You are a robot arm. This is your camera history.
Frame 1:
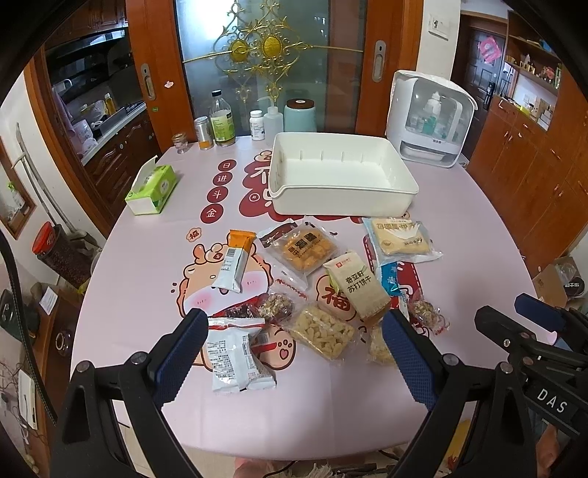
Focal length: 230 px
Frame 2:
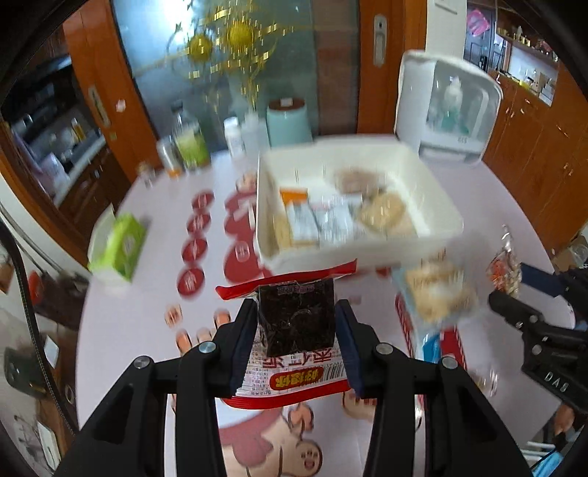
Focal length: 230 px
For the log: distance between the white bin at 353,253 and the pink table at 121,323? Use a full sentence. The real-world distance between the white bin at 353,253 and the pink table at 121,323 is approximately 424 mm.
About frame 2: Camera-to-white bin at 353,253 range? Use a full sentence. From the look of it, the white bin at 353,253 is 292 mm from the camera.
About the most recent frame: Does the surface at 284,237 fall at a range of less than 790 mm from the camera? Yes.
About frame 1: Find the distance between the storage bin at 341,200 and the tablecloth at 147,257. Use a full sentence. The Euclidean distance from the storage bin at 341,200 to the tablecloth at 147,257 measures 428 mm.
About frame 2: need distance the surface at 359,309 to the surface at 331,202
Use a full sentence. The Euclidean distance from the surface at 359,309 to the surface at 331,202 measures 181 mm.
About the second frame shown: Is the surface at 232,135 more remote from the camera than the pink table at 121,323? Yes.
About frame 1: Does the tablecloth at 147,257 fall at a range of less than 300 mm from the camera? No.
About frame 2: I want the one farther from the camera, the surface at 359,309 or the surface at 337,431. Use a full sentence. Of the surface at 359,309 and the surface at 337,431, the more distant from the viewpoint is the surface at 359,309.
